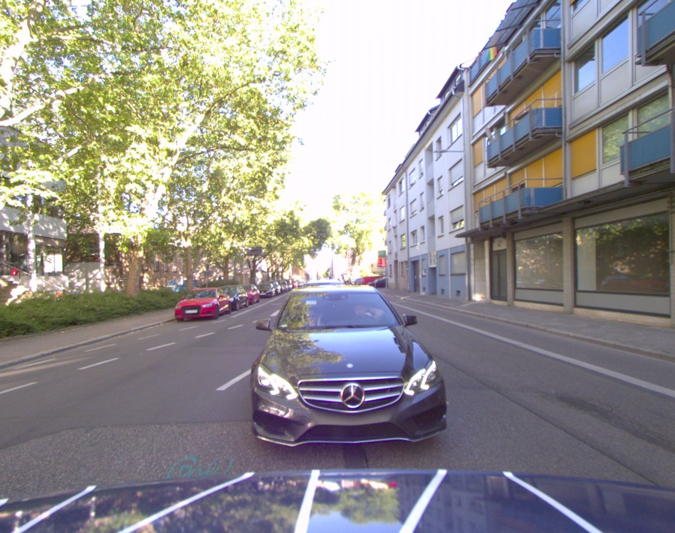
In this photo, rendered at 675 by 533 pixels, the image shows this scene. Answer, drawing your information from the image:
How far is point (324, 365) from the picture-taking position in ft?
11.9

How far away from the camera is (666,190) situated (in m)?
9.85

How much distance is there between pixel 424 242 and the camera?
3163cm

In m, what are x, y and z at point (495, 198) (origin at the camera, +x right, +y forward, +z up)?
(7.73, 19.17, 3.33)

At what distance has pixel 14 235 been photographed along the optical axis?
84.1 ft

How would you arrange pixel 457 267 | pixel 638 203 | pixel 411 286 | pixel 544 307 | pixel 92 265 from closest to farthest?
pixel 638 203 < pixel 544 307 < pixel 457 267 < pixel 411 286 < pixel 92 265

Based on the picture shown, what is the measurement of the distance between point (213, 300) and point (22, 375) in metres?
9.15

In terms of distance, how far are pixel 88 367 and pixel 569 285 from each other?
14.7m

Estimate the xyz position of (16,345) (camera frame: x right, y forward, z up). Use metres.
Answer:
(-9.03, 9.89, -2.23)

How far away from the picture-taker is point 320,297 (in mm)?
5344

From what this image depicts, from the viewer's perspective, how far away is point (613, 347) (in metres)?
8.59

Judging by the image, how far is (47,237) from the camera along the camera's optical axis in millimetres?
28636

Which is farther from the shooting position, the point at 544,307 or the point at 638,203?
the point at 544,307

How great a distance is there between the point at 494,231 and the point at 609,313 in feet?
22.7

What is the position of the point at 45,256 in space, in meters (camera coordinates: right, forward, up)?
(-23.98, 29.35, 0.81)

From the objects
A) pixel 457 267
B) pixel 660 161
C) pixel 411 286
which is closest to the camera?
pixel 660 161

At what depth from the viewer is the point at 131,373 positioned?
699 cm

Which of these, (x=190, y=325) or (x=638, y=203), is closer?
(x=638, y=203)

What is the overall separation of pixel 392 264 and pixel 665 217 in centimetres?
3568

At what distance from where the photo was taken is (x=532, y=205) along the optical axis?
535 inches

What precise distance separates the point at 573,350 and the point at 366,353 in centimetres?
716

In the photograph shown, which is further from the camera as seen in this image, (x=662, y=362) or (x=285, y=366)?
(x=662, y=362)

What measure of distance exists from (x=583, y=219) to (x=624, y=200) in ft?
6.05
